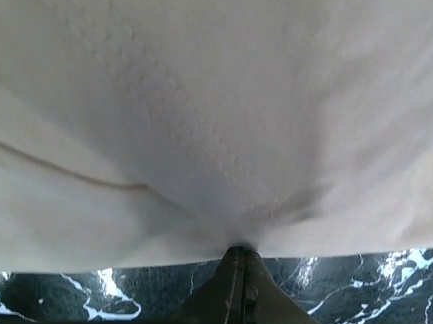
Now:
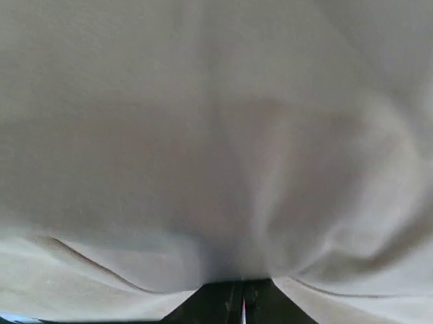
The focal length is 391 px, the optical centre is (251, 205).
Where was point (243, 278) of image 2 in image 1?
on the gripper
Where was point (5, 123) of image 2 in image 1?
out of view
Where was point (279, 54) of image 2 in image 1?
out of view
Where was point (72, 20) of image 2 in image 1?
out of view
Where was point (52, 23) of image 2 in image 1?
out of view
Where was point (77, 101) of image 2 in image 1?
out of view
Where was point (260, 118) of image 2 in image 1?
out of view
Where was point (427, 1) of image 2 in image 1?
out of view
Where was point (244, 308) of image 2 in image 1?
on the gripper
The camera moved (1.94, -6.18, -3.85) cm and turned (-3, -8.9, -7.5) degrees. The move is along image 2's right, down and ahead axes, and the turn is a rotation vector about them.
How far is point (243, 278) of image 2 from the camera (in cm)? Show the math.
Same point in image 1: it moves with the camera, so can't triangulate
Depth ≈ 11.4 cm
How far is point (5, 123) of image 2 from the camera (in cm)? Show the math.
Same point in image 1: out of view, so can't triangulate
Depth ≈ 10.7 cm
